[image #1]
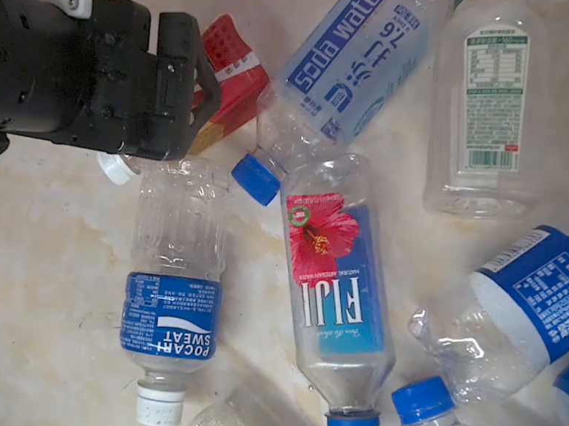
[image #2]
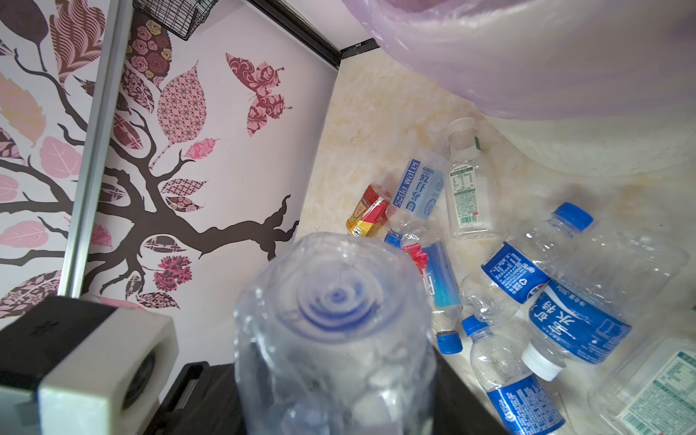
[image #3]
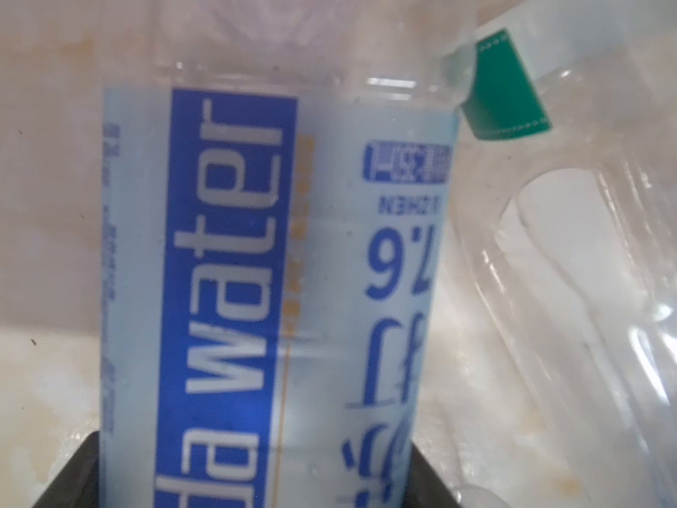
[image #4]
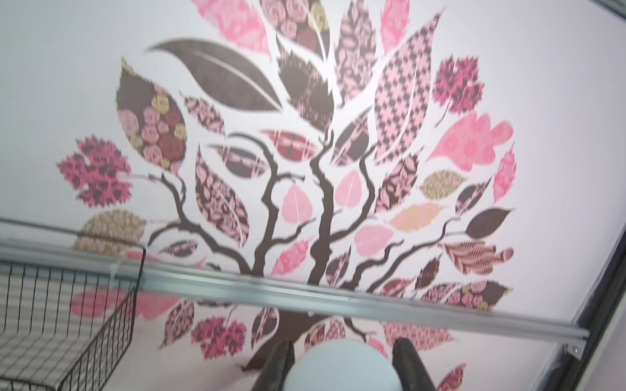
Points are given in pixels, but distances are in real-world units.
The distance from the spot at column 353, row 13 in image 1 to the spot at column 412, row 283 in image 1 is 16 centimetres.
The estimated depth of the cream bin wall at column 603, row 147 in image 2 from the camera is 19 centimetres.
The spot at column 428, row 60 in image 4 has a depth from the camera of 40 centimetres.
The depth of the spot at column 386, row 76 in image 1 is 31 centimetres.
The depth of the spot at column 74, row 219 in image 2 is 44 centimetres.
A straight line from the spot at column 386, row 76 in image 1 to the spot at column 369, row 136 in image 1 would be 5 centimetres long.
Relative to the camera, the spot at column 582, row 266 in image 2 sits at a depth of 24 centimetres.
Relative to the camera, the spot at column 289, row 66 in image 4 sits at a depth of 38 centimetres.
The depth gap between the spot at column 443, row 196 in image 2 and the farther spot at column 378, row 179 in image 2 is 10 centimetres.
